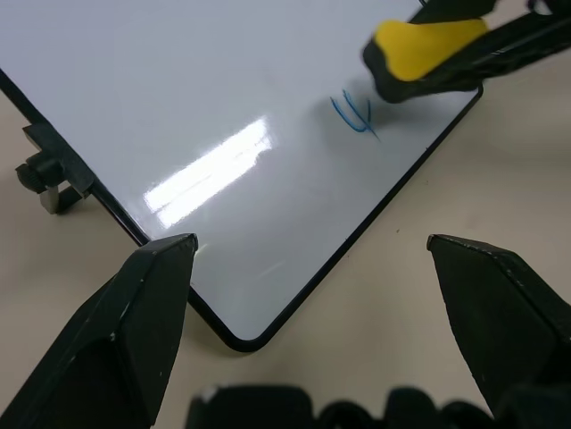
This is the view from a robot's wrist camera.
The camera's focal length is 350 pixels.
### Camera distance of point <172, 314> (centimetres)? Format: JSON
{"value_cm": 8.4}

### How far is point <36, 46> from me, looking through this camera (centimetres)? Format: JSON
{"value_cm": 14.3}

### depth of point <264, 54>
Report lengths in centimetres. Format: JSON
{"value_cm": 19.2}

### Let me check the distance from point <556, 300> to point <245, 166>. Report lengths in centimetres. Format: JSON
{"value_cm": 13.1}

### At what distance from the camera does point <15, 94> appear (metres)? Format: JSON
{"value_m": 0.135}

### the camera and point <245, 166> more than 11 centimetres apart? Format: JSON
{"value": true}

